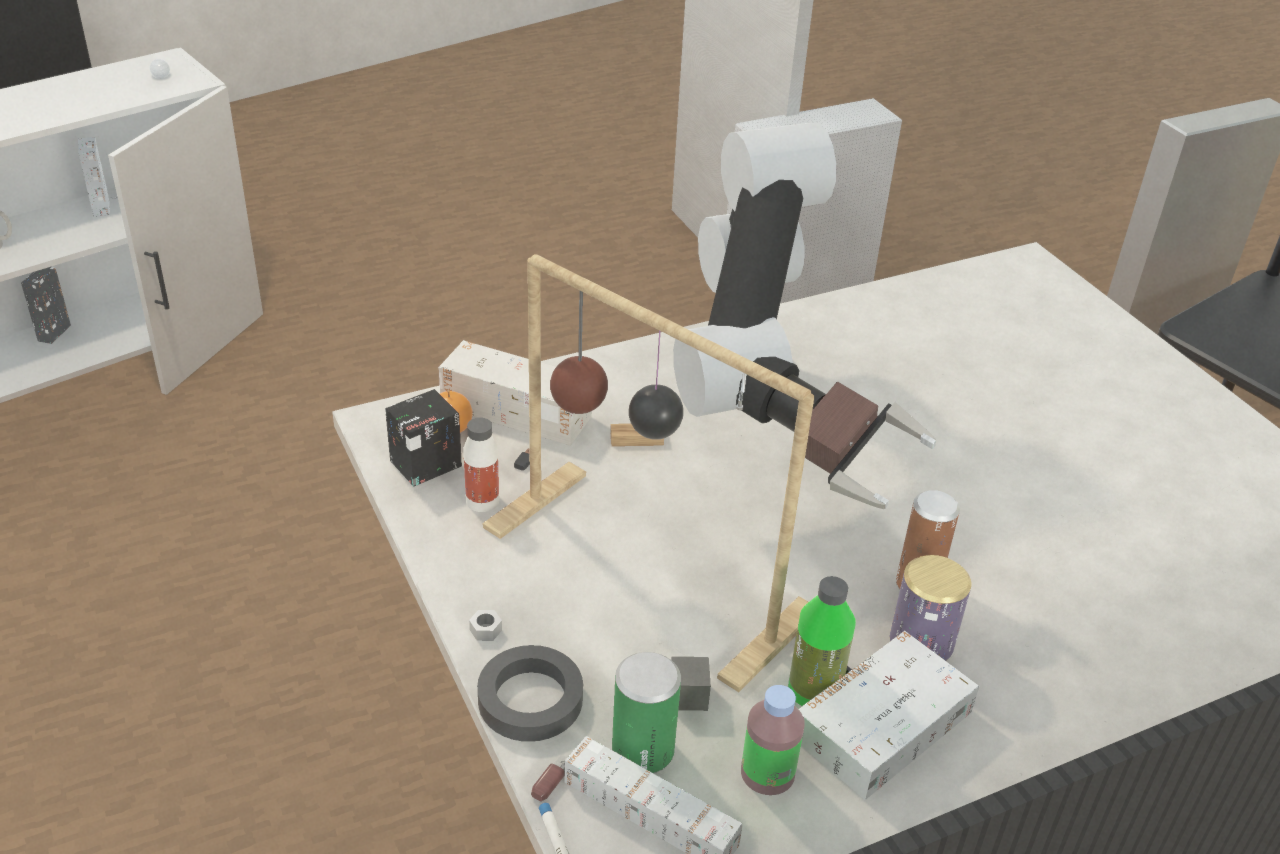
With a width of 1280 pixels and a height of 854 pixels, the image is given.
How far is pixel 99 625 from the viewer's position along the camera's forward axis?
8.639 feet

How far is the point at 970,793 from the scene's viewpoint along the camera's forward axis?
4.602ft

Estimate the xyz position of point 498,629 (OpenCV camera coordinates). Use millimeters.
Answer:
(-161, 231, 1540)

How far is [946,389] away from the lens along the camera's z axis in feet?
6.393

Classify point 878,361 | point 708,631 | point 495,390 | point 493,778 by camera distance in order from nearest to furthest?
point 708,631, point 495,390, point 878,361, point 493,778

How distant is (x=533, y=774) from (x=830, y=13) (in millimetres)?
4369

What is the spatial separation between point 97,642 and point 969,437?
1715 millimetres

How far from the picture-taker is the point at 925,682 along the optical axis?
1457 millimetres

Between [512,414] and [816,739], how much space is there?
64.1cm

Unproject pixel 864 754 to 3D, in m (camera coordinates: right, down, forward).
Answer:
(0.229, 0.334, 1.379)

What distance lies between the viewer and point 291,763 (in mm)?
2401

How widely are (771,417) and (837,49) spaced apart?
3672 mm

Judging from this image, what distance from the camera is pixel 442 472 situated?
1754mm

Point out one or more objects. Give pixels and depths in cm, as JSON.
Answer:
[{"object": "nut", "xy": [485, 619], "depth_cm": 155.3}, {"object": "bottle", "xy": [772, 742], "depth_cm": 133.8}]

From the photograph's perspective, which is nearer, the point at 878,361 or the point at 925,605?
the point at 925,605

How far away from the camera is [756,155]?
5.418 feet

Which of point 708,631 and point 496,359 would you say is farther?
point 496,359

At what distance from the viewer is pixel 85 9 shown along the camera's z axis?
13.009 feet
